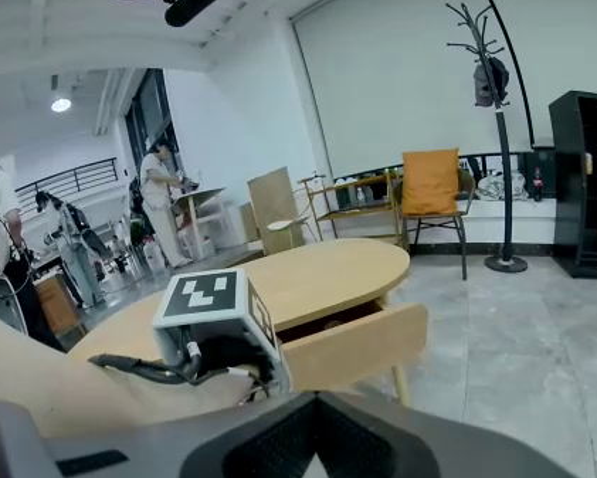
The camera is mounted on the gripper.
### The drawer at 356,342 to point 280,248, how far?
221.5 centimetres.

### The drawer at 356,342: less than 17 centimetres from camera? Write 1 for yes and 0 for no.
0

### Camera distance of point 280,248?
248.2 centimetres.

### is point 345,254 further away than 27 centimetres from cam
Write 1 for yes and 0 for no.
1

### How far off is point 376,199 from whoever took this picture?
213.4 centimetres.

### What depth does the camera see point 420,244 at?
160.9 centimetres.

